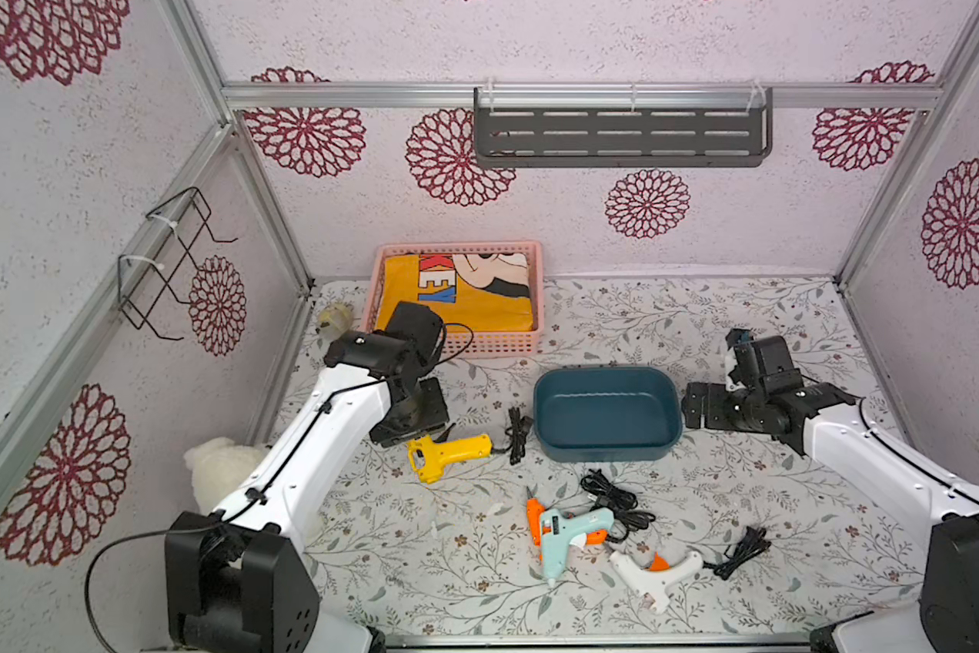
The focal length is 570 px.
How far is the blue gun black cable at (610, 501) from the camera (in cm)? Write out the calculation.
Opposite edges: (585, 472), (634, 530)
True size: about 11.6 cm
Apparent size = sqrt((634 - 585)^2 + (530 - 472)^2) = 76 px
Distance = focal length * true size / apparent size = 570 * 11.6 / 76 = 87.0 cm
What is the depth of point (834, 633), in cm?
65.5
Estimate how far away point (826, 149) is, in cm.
106.3
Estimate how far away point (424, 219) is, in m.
1.162
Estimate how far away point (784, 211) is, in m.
1.170
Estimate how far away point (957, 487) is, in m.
0.484
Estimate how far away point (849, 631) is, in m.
0.636
